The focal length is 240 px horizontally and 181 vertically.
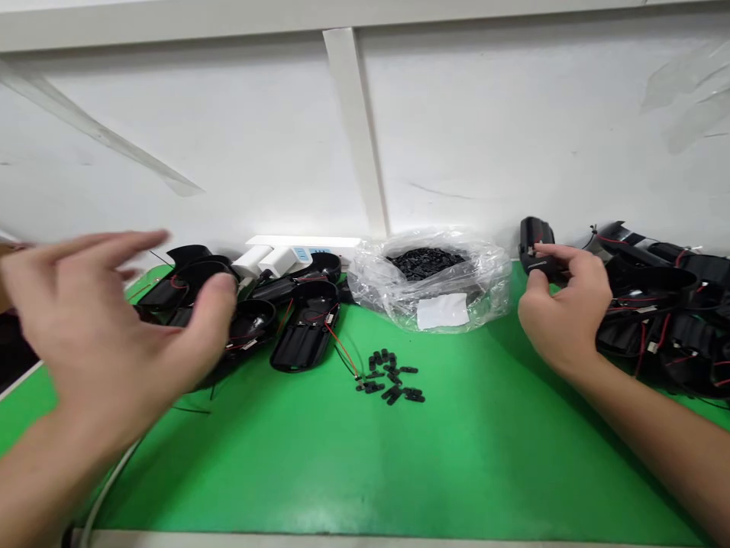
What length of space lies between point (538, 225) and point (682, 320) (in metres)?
0.224

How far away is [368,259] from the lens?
0.329m

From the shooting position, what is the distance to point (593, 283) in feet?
0.593

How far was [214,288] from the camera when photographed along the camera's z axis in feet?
0.624

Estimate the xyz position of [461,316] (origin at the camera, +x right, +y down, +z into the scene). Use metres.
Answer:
(0.128, 0.073, 0.298)

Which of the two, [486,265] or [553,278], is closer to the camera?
[553,278]

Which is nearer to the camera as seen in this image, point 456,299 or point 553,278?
point 553,278

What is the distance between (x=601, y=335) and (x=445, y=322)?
6.90 inches

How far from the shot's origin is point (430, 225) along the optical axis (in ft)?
1.187

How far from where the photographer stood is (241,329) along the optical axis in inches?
13.17

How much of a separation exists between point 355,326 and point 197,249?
299mm

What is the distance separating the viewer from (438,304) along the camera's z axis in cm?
29.8

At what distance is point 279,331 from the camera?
31.9cm

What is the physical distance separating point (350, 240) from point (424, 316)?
0.641ft

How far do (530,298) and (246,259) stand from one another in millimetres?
373

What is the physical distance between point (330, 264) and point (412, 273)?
0.430ft

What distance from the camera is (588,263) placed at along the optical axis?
186 millimetres

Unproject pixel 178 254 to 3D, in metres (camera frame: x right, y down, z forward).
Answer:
(-0.279, -0.039, 0.432)

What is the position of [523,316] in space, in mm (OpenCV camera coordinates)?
(150, 53, 203)

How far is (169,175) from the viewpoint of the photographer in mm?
352
